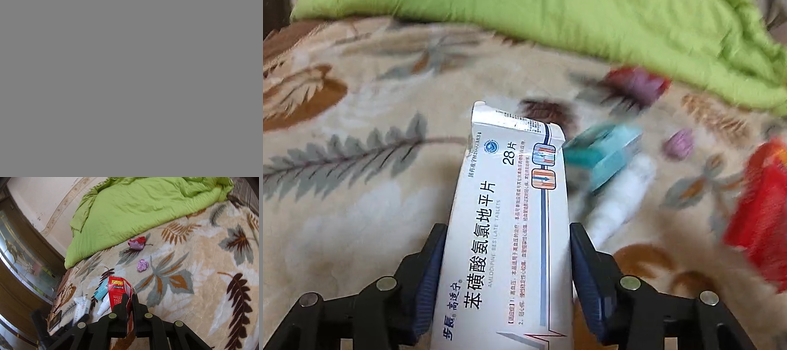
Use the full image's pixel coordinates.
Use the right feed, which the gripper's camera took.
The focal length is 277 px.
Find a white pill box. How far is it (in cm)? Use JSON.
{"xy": [506, 255], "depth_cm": 10.0}
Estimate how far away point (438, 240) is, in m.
0.099
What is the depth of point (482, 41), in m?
0.380
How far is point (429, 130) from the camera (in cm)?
20.9
